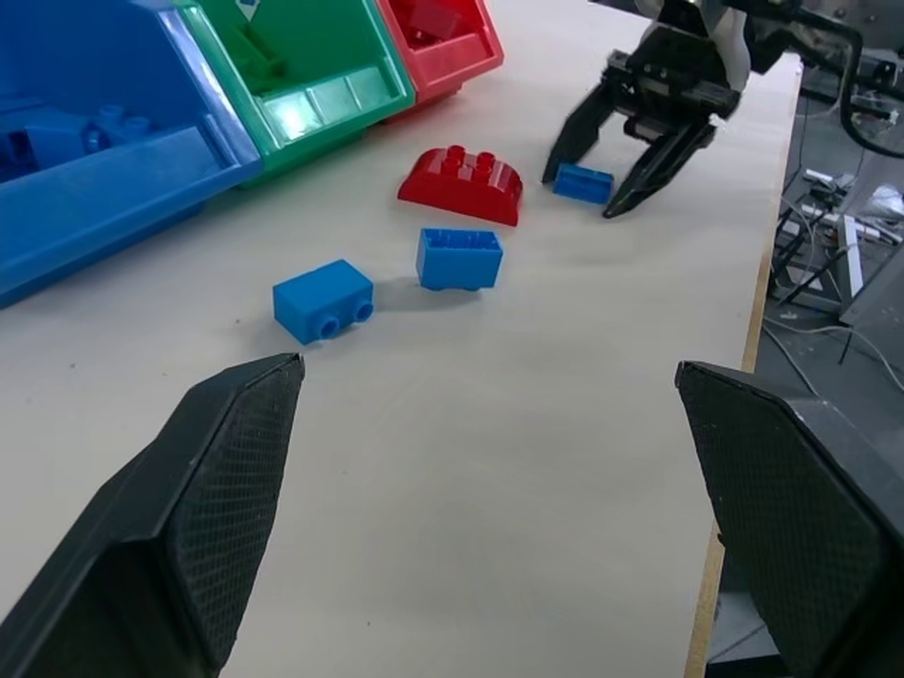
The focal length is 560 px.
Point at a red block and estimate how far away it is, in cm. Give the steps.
Location: (482, 187)
Edges: (413, 168), (520, 194)
Size in the image = √((520 - 413)² + (194 - 168)²) = 110 px
Physical size ≈ 5.4 cm
Depth = focal length · physical size / size in the image = 560 · 5.4 / 110 = 27.5 cm
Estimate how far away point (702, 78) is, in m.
0.292
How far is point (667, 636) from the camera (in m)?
0.134
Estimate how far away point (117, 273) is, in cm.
20.5
